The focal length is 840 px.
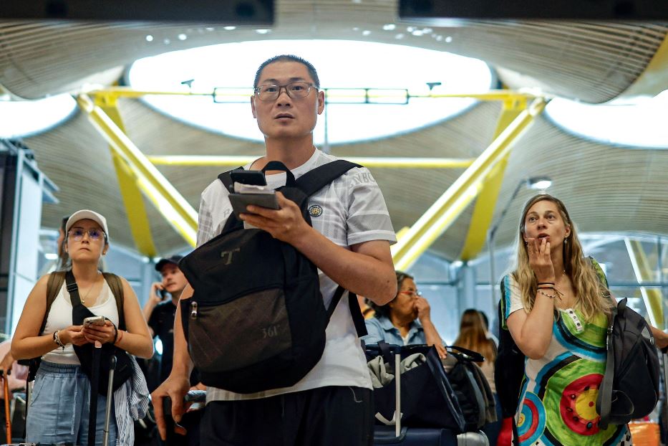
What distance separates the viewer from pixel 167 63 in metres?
21.8

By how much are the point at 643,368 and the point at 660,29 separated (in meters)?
11.2

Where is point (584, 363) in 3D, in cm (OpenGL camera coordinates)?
(108, -60, -361)

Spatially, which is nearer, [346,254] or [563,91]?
[346,254]

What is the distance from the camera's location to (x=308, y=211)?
2.28 meters

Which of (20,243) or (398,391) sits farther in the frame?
(20,243)

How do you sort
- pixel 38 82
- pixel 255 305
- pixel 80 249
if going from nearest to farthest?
pixel 255 305 → pixel 80 249 → pixel 38 82

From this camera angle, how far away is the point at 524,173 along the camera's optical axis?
25953mm

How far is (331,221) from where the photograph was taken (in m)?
2.29

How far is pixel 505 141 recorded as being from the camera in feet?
71.0

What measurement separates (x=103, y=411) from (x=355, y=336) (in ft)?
8.97

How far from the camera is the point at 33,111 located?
73.2 feet

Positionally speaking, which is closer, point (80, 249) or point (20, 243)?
point (80, 249)

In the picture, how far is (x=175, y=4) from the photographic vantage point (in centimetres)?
304

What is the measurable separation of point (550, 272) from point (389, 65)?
19347 mm

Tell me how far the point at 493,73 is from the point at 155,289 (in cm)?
1522

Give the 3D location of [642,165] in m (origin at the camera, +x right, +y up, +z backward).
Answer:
(8.03, 1.50, -21.77)

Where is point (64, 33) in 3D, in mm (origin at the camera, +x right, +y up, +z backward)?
(-4906, 3451, -15242)

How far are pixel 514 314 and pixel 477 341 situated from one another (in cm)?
532

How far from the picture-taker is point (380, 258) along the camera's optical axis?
225 centimetres

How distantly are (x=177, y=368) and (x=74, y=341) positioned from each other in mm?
2183

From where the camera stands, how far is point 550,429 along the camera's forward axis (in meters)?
3.53

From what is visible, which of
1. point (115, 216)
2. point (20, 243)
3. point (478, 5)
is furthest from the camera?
point (115, 216)
